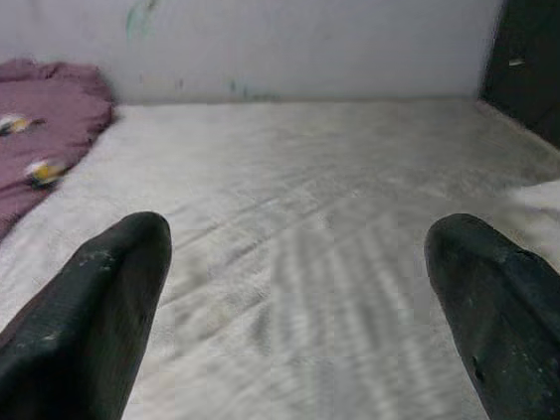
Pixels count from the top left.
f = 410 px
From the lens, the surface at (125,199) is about 33.6 inches away.
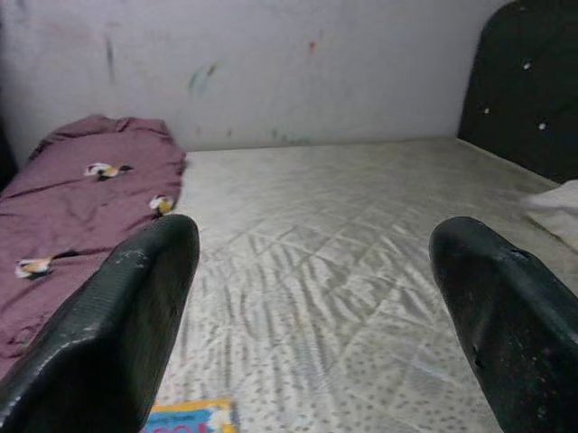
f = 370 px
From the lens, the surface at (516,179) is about 49.7 inches away.
